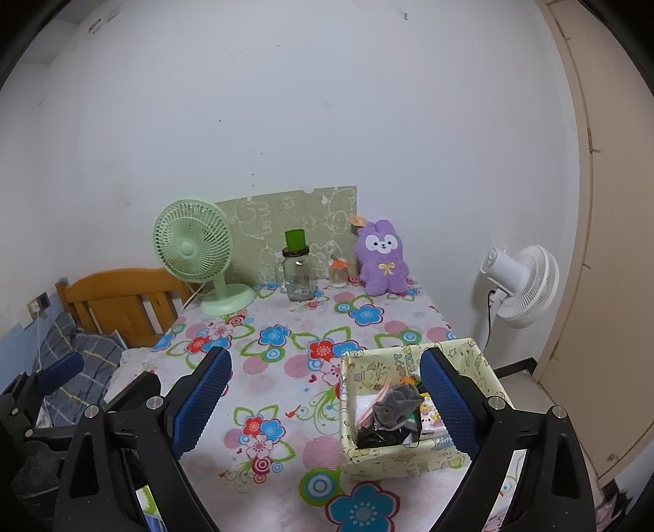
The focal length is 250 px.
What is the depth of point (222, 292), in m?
0.69
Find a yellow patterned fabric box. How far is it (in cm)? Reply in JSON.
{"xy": [413, 454], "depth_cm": 19.0}
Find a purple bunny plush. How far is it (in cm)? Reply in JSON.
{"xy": [382, 260], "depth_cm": 65.7}
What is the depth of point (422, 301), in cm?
61.5
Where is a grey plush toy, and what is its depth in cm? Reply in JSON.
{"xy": [397, 409], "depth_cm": 22.6}
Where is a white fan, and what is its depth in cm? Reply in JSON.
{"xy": [519, 287], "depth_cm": 61.9}
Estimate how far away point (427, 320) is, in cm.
53.8
